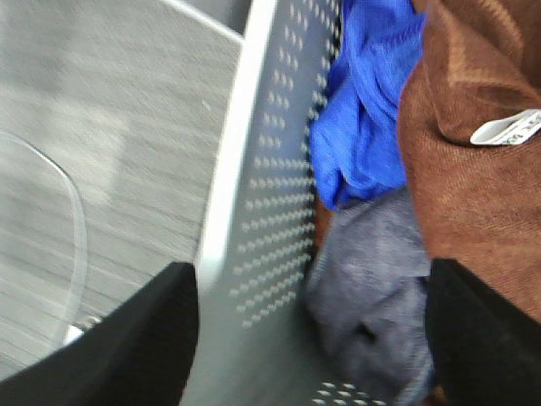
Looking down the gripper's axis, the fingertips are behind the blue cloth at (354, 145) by 157 mm.
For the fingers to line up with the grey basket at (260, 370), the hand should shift 25 mm to the left.
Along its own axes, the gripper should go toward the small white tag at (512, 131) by 84 mm to the right and 16 mm up.
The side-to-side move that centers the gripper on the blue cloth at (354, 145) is 27 mm to the right.
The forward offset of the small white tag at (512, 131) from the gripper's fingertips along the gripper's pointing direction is 89 mm.
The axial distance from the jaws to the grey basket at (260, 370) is 101 mm.
